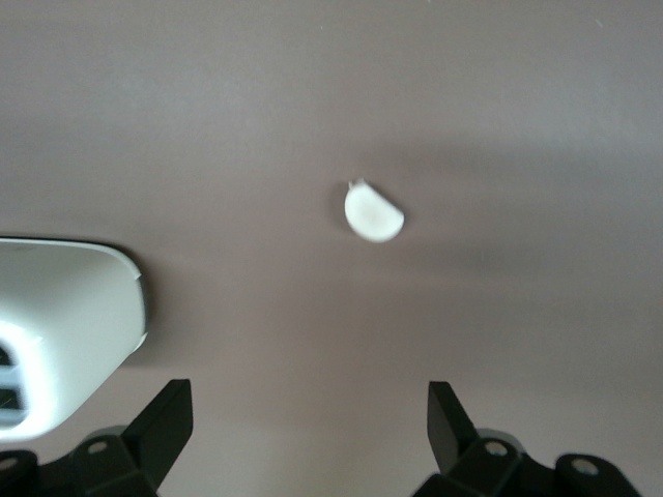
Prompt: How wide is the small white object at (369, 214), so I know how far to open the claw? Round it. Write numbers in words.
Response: Four centimetres

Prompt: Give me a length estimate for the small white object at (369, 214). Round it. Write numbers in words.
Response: Six centimetres

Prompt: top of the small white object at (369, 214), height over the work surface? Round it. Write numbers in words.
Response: Four centimetres

